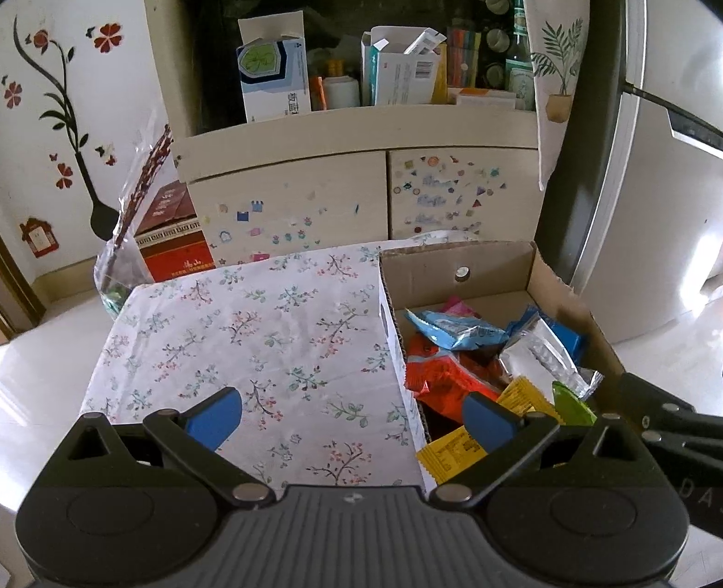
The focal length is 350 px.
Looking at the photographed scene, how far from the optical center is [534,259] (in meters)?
0.376

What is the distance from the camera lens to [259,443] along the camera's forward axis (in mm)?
284

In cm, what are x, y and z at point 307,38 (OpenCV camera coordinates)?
(-7.4, -36.9, 39.0)

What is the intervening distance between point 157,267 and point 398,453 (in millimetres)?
641

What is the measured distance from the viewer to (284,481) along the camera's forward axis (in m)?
0.255

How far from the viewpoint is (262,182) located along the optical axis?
1.384 ft

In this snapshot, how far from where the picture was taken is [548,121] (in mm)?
393

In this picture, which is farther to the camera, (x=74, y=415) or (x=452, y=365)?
(x=74, y=415)

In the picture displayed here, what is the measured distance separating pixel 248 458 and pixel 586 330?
1.145ft

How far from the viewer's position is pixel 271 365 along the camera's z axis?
351 mm

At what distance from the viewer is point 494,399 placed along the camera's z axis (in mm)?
234

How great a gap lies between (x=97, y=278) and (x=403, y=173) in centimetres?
85.0

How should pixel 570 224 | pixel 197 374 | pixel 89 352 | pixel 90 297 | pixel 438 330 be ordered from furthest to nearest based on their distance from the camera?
1. pixel 90 297
2. pixel 89 352
3. pixel 570 224
4. pixel 197 374
5. pixel 438 330

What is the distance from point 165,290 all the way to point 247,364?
22.5 centimetres

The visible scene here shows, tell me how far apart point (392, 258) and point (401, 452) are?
0.188 metres

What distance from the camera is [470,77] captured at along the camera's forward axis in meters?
0.432

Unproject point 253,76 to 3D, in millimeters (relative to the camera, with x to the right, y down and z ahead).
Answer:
(-129, -269, 345)

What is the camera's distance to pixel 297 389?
1.072 feet

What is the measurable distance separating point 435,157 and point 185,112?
34.2 centimetres

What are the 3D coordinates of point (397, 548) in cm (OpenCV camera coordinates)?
(0.6, 4.0, 4.4)

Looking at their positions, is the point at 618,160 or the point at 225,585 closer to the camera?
the point at 225,585

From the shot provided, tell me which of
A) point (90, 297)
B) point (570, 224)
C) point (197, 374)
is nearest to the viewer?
point (197, 374)

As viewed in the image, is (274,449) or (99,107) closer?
(274,449)
